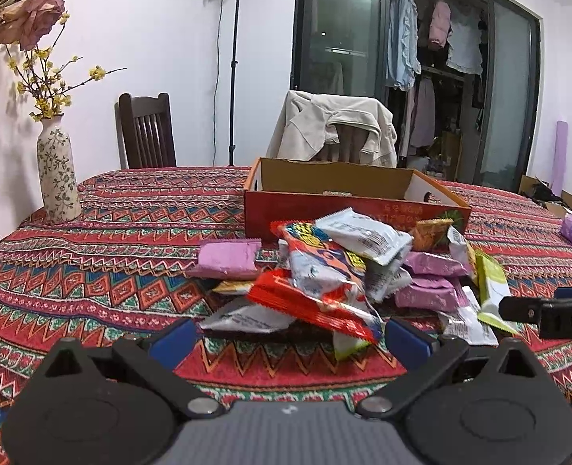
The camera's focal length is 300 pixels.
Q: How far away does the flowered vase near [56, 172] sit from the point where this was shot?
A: 0.39 m
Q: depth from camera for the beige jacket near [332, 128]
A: 1.25 m
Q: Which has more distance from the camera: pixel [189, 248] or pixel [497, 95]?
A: Pixel [497, 95]
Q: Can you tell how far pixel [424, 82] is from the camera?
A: 2.87 m
